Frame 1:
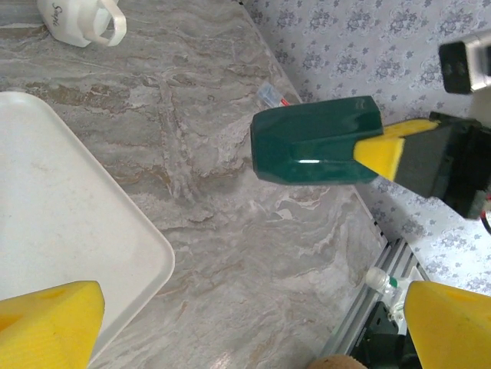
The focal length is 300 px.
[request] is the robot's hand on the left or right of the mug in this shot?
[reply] right
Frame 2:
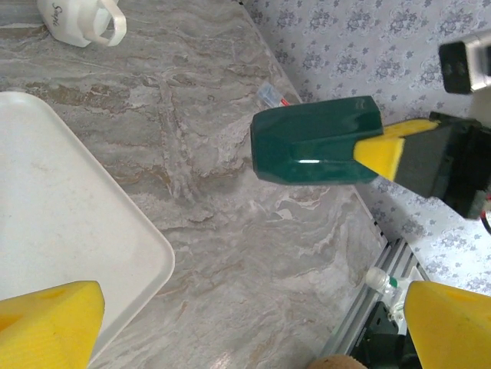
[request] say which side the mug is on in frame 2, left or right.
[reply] left
